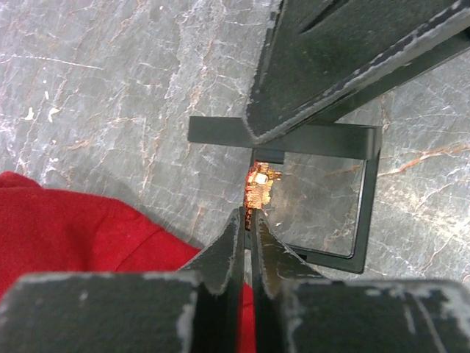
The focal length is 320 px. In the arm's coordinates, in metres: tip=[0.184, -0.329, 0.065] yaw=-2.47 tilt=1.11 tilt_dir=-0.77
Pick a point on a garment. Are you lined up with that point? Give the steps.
Garment: pixel (17, 228)
Going straight down, the gripper lands at: (272, 223)
Offset right in the picture ≈ -0.121 m
Offset up in the picture ≈ -0.004 m
Picture right, in the arm's axes = (cos(yaw), sin(yaw)) = (cos(-2.47), sin(-2.47)) = (-0.783, -0.622)
Picture up, in the arm's axes = (-sin(yaw), cos(yaw)) = (0.622, -0.783)
Move = offset right × picture right + offset up × picture up = -0.121 × (-0.783, -0.622) + (-0.004) × (0.622, -0.783) = (0.092, 0.078) m
New position = tip + move = (0.184, -0.329) + (0.092, 0.078) = (0.276, -0.251) m
Length of the move = √(0.092² + 0.078²) = 0.121 m
Lined up (within 0.02 m)? 0.121 ≥ 0.02, so no
